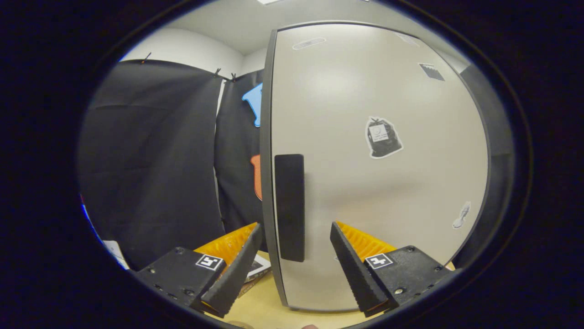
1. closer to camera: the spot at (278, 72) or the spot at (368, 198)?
the spot at (368, 198)
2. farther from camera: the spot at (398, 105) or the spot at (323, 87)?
the spot at (323, 87)
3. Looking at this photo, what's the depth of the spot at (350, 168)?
15.5 cm
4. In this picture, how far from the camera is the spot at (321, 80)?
16.2 cm
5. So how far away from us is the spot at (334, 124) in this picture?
16.0 cm
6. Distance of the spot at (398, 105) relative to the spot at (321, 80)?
10.6 cm
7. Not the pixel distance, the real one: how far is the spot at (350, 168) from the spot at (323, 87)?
12.1 cm
